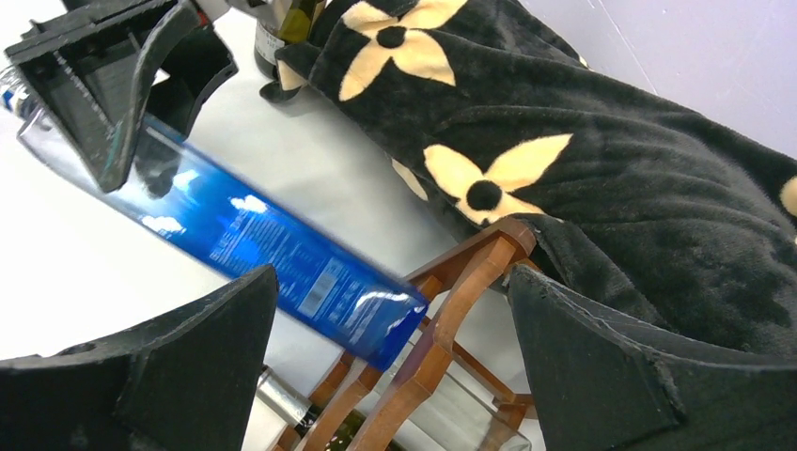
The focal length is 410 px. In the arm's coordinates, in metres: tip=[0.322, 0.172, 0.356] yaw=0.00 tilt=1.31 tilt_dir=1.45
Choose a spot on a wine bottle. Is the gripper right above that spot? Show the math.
Wine bottle: pixel (280, 21)
Where the gripper would land: (310, 328)
Gap right in the image ≈ -0.045 m
Gap up in the image ≈ 0.351 m
Image right, in the arm's axes = (cos(yaw), sin(yaw)) = (cos(0.00), sin(0.00)) = (1.000, 0.000)
Image up, in the arm's axes = (-sin(yaw), cos(yaw)) = (0.000, 1.000)
Move = gap right * image right + gap up * image up = -0.045 * (1.000, 0.000) + 0.351 * (0.000, 1.000) = (-0.045, 0.351) m
Target = tip + move = (0.322, 0.172) + (-0.045, 0.351) = (0.277, 0.523) m
Distance to move = sqrt((-0.045)^2 + 0.351^2) = 0.354 m
Lined up (within 0.02 m)? 0.354 >= 0.02, so no
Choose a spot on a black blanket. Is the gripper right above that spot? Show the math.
Black blanket: pixel (654, 199)
Where the gripper would land: (310, 328)
Gap right in the image ≈ 0.230 m
Gap up in the image ≈ 0.094 m
Image right, in the arm's axes = (cos(yaw), sin(yaw)) = (cos(0.00), sin(0.00)) = (1.000, 0.000)
Image up, in the arm's axes = (-sin(yaw), cos(yaw)) = (0.000, 1.000)
Move = gap right * image right + gap up * image up = 0.230 * (1.000, 0.000) + 0.094 * (0.000, 1.000) = (0.230, 0.094) m
Target = tip + move = (0.322, 0.172) + (0.230, 0.094) = (0.552, 0.266) m
Distance to move = sqrt(0.230^2 + 0.094^2) = 0.248 m
Lined up (within 0.02 m)? 0.248 >= 0.02, so no
